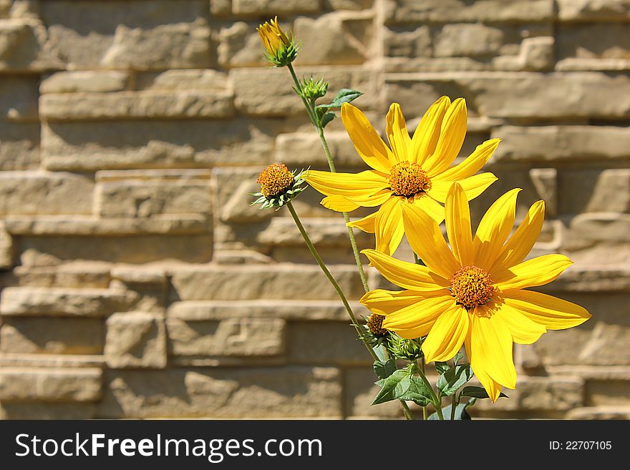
**Question:** Find the true width of the yellow flower at (472, 286). Give it in mm.
**Answer:** Approximately 82 millimetres.

**Question:** I'm curious how wide the yellow petal at (546, 309) is. Give it in mm.
**Answer:** Best guess: 11 millimetres.

**Question:** Give me the width of the flower disc floret at (472, 287), please. Give it in mm.
**Answer:** About 16 millimetres.

**Question:** Roughly how far is the yellow petal at (546, 309) from the green leaf at (478, 393) in the actual scene? Give it in mm.
**Answer:** I'd say 63 millimetres.

